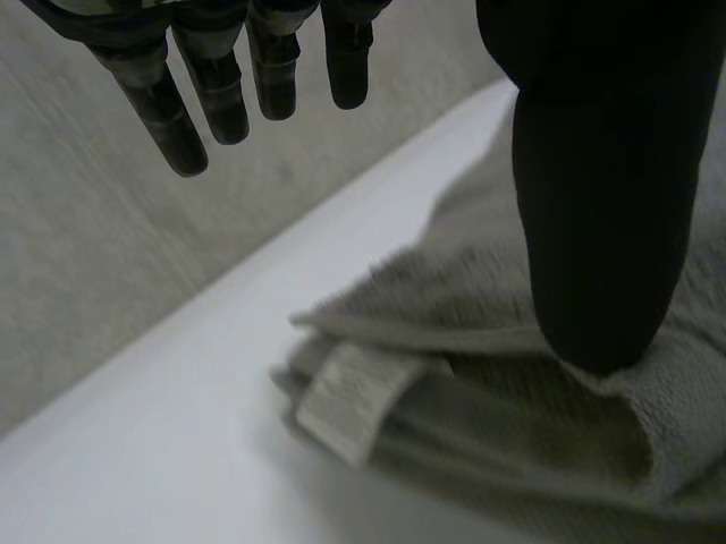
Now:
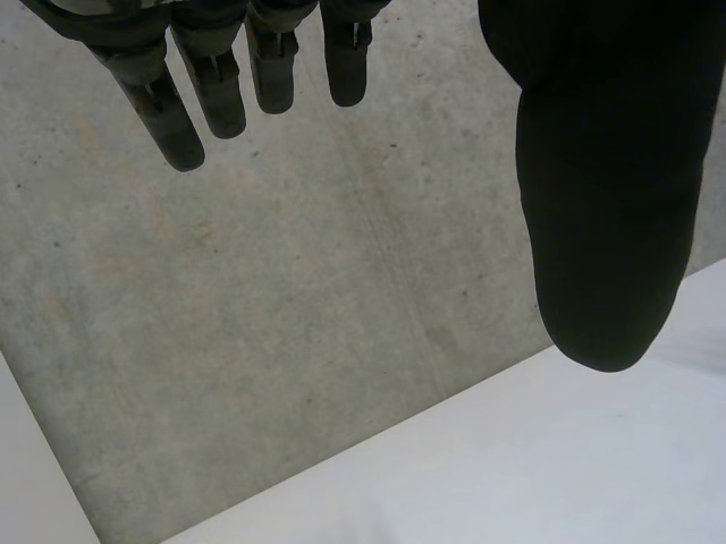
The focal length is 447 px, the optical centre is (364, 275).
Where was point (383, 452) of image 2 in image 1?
[110, 373]
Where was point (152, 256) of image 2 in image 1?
out of view
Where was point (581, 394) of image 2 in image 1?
[324, 233]
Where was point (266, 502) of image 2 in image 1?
out of view
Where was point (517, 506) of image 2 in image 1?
[228, 355]
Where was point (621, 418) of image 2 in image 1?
[354, 233]
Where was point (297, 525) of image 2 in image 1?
out of view
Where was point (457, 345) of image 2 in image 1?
[195, 227]
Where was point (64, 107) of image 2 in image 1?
out of view
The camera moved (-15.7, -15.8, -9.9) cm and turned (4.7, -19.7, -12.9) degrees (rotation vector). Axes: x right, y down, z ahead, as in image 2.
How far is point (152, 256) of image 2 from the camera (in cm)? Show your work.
In image 1: out of view, so can't triangulate
Depth by eye ≈ 65.5 cm
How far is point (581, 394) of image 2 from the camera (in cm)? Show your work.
In image 1: (324, 233)
Lens distortion: small
Corrected for the turn = (324, 233) rotated by (-4.7, 19.7, 12.9) degrees = (486, 279)
Shift in y = 279 - 394 = -115 px
Pixels from centre = 279 - 275 = 4 px
Depth = (focal length · move down - pixels from centre · move ahead) / shift = (447 · (-15.8) - 4 · (-9.9)) / (-115) = (-7062.6 - (-39.6)) / (-115) = -7023 / (-115) = 61.1 cm
